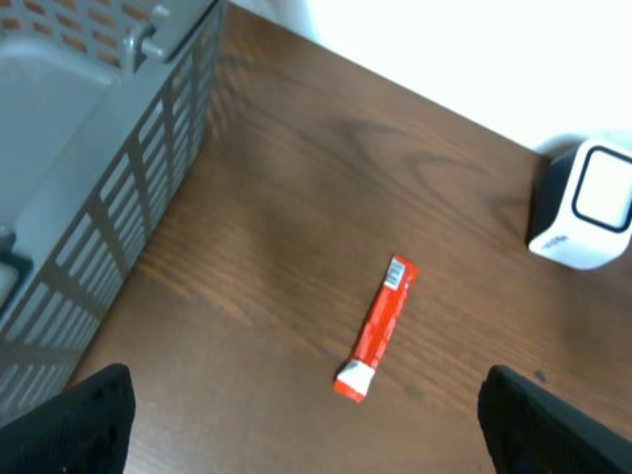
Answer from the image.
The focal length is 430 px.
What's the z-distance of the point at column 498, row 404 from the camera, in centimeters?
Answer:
roughly 9 cm
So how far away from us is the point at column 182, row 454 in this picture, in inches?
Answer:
roughly 14 in
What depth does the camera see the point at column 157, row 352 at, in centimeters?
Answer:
roughly 38 cm
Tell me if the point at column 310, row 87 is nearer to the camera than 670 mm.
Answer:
yes
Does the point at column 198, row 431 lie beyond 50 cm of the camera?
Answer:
no
